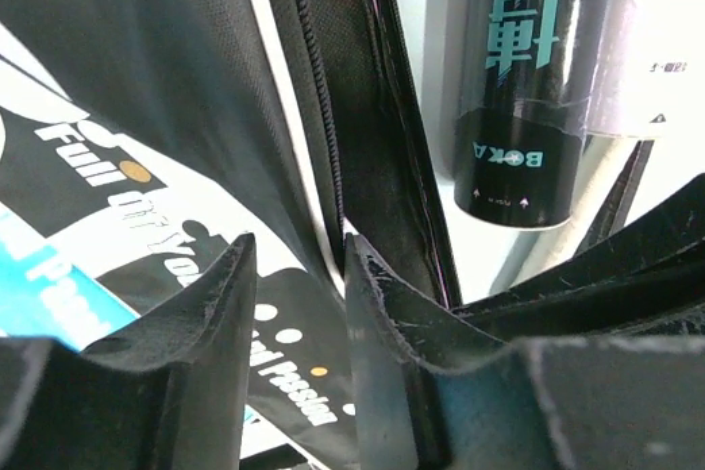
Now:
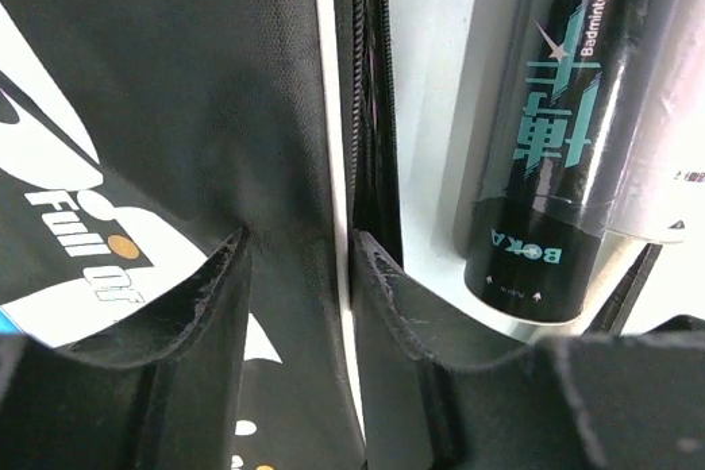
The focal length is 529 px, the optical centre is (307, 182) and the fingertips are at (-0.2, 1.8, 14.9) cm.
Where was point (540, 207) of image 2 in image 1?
[517, 112]
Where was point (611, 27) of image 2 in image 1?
out of view
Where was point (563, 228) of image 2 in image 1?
[542, 131]
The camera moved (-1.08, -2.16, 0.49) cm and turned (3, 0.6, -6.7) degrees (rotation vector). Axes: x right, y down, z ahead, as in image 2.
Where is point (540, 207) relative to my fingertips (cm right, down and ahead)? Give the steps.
In image 1: (517, 112)
Lens distortion: small
Without the rotation = (517, 112) rotated by (-3, -0.6, 6.7) degrees = (515, 165)
Shift in y = 165 - 207 = -42 px
Pixels from centre = 165 - 182 = -17 px
Depth = (focal length · move down - pixels from centre · move ahead) / shift = (529 · (-2.16) - (-17) · 0.49) / (-42) = (-1142.64 - (-8.33)) / (-42) = -1134.31 / (-42) = 27.0 cm
Right of the camera ≈ 12.0 cm
Down from the camera ≈ 1.3 cm
Offset = (right, down, depth) - fingertips = (12.0, 1.3, 27.0) - (-0.2, 1.8, 14.9) = (12.2, -0.5, 12.1) cm
Between the fingers? no
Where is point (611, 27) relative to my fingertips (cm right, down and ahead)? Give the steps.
In image 1: out of view, so can't triangulate
Depth by eye ≈ 23.1 cm
Right of the camera = (x - centre x) · depth / focal length = (611 - 307) · 23.1 / 529 = 13.3 cm
Down from the camera = (y - centre y) · depth / focal length = (27 - 182) · 23.1 / 529 = -6.8 cm
Offset = (right, down, depth) - fingertips = (13.3, -6.8, 23.1) - (-0.2, 1.8, 14.9) = (13.5, -8.6, 8.2) cm
Between the fingers? no
